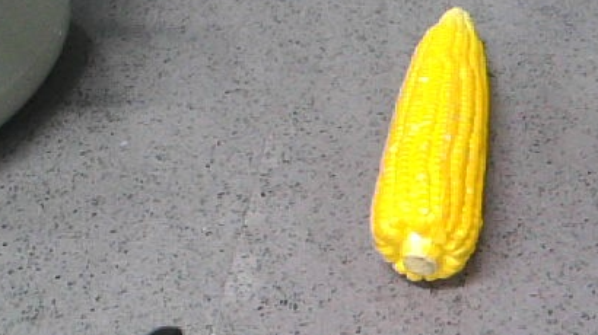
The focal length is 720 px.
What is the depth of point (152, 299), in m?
0.33
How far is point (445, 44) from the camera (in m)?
0.38
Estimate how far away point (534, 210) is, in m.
0.36
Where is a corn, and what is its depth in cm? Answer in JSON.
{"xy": [426, 222], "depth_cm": 30.5}
